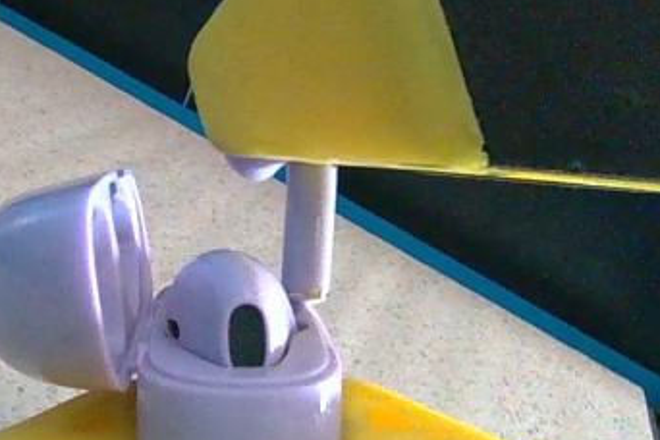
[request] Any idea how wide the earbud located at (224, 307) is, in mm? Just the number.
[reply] 13
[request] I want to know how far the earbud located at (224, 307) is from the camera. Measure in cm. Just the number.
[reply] 7.4
